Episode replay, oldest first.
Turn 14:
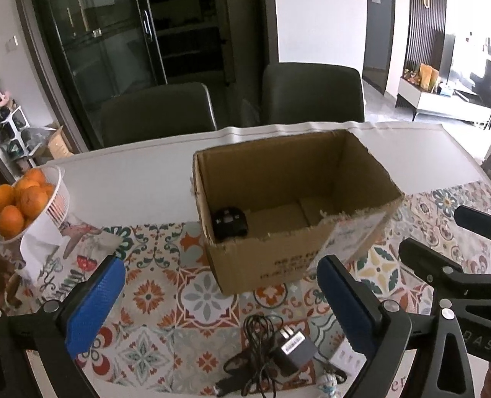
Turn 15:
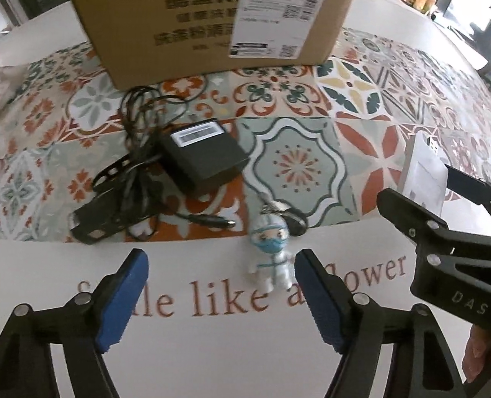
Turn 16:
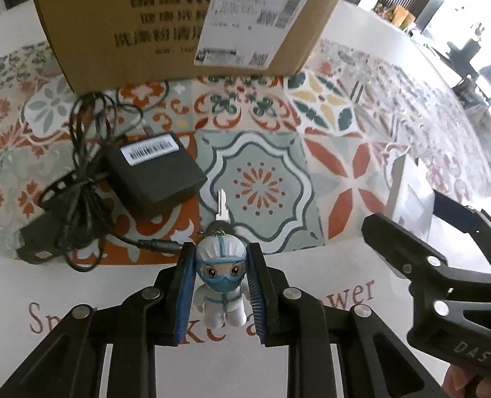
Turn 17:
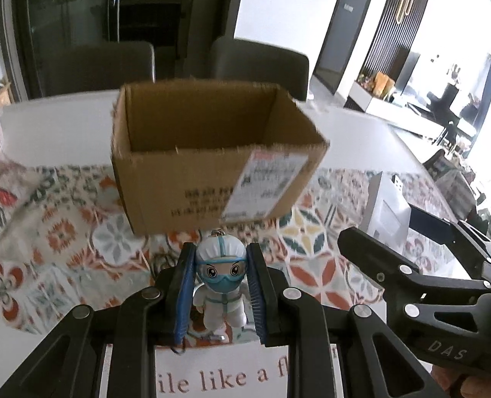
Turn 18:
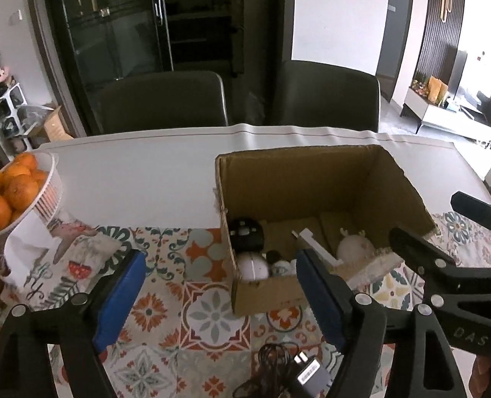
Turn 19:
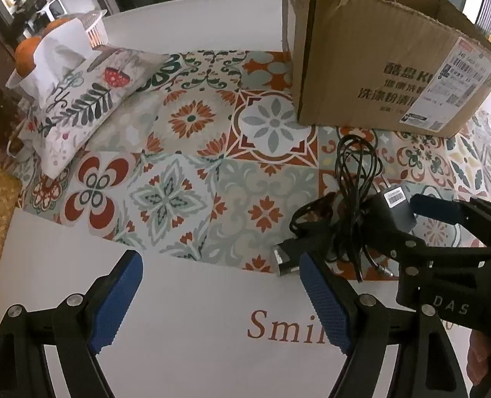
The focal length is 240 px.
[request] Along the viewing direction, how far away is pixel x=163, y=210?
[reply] Measured from the camera, pixel x=163, y=210 is 21.2 cm away.
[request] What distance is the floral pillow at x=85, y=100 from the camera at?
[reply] The camera is separated from the floral pillow at x=85, y=100 by 21.7 cm.
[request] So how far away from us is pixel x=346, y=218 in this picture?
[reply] The range from the camera to pixel x=346, y=218 is 16.9 cm.
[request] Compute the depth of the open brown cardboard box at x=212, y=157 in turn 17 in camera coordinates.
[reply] The z-distance from the camera to the open brown cardboard box at x=212, y=157 in turn 17 is 21.4 cm.
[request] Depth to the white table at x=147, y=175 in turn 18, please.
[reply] The range from the camera to the white table at x=147, y=175 in turn 18 is 45.4 cm.
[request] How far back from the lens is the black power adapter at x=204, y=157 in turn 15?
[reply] The camera is separated from the black power adapter at x=204, y=157 in turn 15 by 14.4 cm.
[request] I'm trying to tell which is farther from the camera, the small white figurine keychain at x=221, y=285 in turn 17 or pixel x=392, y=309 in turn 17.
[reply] Of the small white figurine keychain at x=221, y=285 in turn 17 and pixel x=392, y=309 in turn 17, the camera is farther from the small white figurine keychain at x=221, y=285 in turn 17.
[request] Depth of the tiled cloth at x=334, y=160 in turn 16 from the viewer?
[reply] The distance from the camera to the tiled cloth at x=334, y=160 in turn 16 is 20.6 cm.
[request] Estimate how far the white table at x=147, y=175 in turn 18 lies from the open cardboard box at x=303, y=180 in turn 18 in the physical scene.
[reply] A straight line from the open cardboard box at x=303, y=180 in turn 18 to the white table at x=147, y=175 in turn 18 would be 31.6 cm long.
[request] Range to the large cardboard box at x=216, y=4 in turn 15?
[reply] The large cardboard box at x=216, y=4 in turn 15 lies at roughly 13.5 cm from the camera.
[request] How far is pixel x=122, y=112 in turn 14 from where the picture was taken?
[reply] The image puts pixel x=122, y=112 in turn 14 at a depth of 61.6 cm.
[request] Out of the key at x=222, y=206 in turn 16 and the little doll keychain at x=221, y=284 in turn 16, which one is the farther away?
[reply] Between the key at x=222, y=206 in turn 16 and the little doll keychain at x=221, y=284 in turn 16, the object deeper in the scene is the key.
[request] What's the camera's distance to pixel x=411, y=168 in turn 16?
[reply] From where the picture was taken, pixel x=411, y=168 in turn 16 is about 13.8 cm away.
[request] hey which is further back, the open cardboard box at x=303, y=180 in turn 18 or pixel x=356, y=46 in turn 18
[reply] Given the open cardboard box at x=303, y=180 in turn 18 and pixel x=356, y=46 in turn 18, the farther one from the lens is pixel x=356, y=46 in turn 18.
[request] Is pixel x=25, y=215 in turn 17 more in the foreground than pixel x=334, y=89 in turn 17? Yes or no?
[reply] Yes.
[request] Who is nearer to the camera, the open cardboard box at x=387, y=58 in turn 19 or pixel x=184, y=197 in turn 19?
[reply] Of the open cardboard box at x=387, y=58 in turn 19 and pixel x=184, y=197 in turn 19, the camera is closer to the open cardboard box at x=387, y=58 in turn 19.
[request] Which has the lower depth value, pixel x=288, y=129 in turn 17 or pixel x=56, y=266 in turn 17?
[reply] Looking at pixel x=288, y=129 in turn 17 and pixel x=56, y=266 in turn 17, what sits nearer the lens is pixel x=56, y=266 in turn 17.
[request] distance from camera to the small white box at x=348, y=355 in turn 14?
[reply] The distance from the camera to the small white box at x=348, y=355 in turn 14 is 23.9 cm.
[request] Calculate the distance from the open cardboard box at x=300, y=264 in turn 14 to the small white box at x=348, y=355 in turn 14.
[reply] As the crow flies, the open cardboard box at x=300, y=264 in turn 14 to the small white box at x=348, y=355 in turn 14 is 15.1 cm.
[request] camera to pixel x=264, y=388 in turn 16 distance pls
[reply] The distance from the camera to pixel x=264, y=388 in turn 16 comes out to 13.0 cm.
